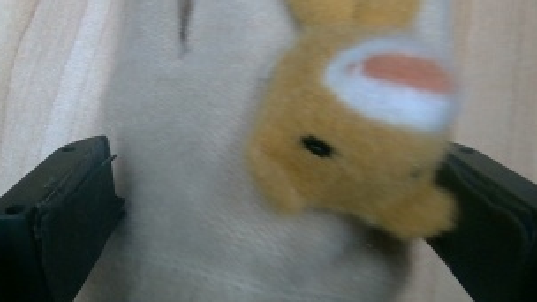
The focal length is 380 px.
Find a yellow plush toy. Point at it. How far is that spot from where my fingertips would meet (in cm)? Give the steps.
Where the fingertips would meet: at (269, 173), depth ≈ 11.2 cm
Yellow plush toy: at (348, 143), depth ≈ 6.4 cm
Forward = object depth − fingertip depth = 6.4 − 11.2 = -4.8 cm
Right of the fingertips ≈ 0.9 cm
Down from the fingertips ≈ -0.6 cm
Straight-line distance = √(forward² + right² + down²) = √((-4.8)² + 0.9² + (-0.6)²) = 4.9 cm
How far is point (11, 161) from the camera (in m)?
0.12
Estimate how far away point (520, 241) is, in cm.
6.5
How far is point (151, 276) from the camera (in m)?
0.09
